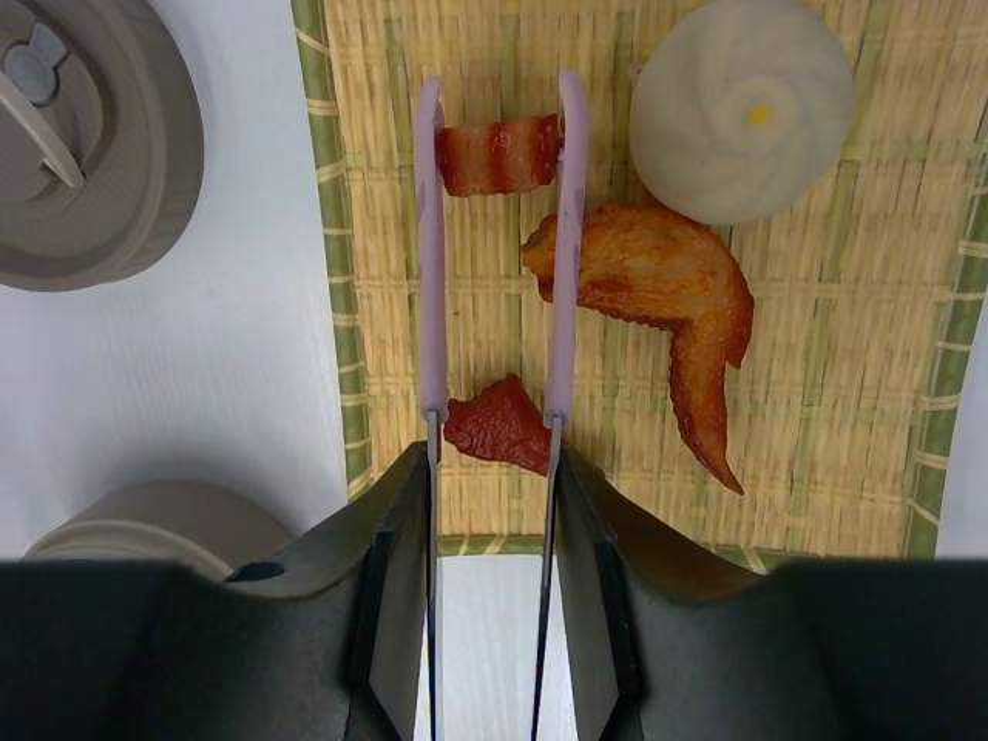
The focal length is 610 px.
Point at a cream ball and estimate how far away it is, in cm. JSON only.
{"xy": [741, 108], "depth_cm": 15.2}
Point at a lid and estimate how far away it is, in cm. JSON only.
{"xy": [94, 155], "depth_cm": 19.8}
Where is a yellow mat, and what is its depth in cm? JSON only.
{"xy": [834, 386], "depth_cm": 20.4}
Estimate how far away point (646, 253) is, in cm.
18.0
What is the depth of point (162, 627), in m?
0.036
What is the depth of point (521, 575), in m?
0.255
